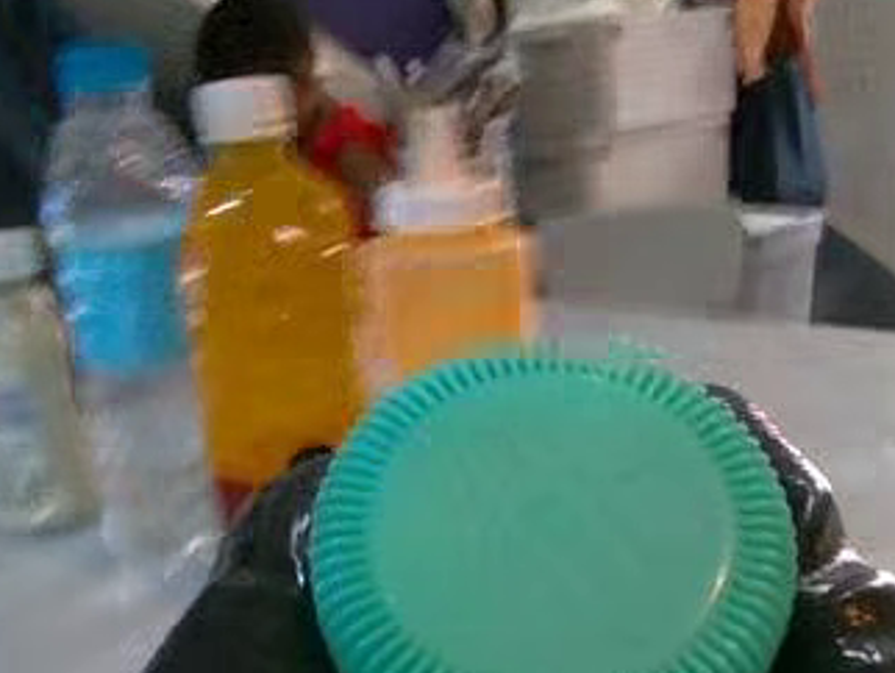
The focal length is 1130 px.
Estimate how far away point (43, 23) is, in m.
0.932
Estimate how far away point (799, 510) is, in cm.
7.9
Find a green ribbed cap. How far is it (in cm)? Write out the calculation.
Pixel: (551, 582)
Edge pixels: (312, 593), (793, 593)
Size in the image = 793 - 312 = 481 px
Real size ~ 3.1 cm
Depth = focal length * real size / size in the image = 1130 * 3.1 / 481 = 7.3 cm
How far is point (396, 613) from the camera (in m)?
0.071
